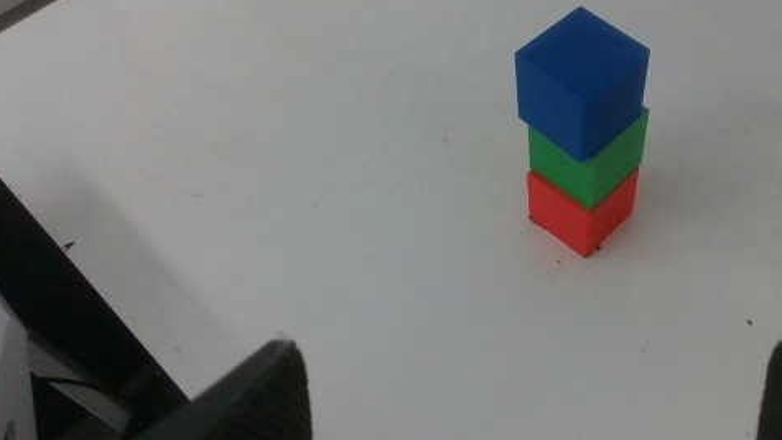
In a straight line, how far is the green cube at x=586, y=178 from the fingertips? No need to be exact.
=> 30 centimetres
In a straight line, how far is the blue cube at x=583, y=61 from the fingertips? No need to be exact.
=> 28 centimetres
